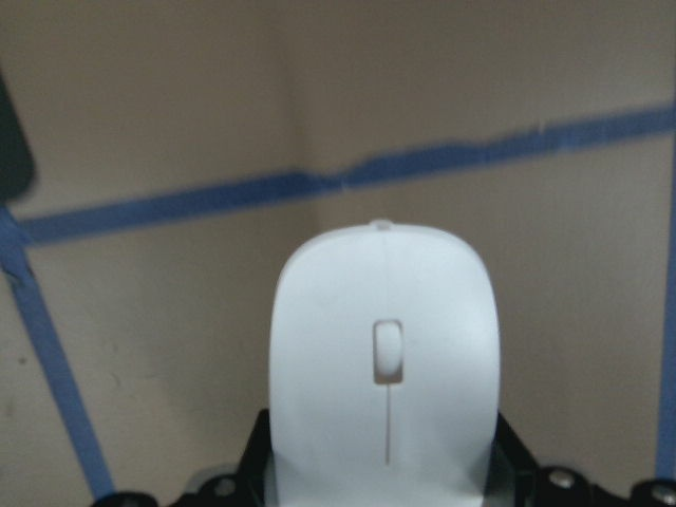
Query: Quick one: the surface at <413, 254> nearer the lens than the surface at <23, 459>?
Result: yep
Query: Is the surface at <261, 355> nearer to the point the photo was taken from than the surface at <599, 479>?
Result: yep
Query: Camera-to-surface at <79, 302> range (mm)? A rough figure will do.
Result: 175 mm
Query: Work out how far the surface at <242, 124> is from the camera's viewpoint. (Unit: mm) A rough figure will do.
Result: 160 mm
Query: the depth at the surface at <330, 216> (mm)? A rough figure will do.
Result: 171 mm
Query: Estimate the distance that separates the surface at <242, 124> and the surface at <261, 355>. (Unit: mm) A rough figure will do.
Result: 85 mm
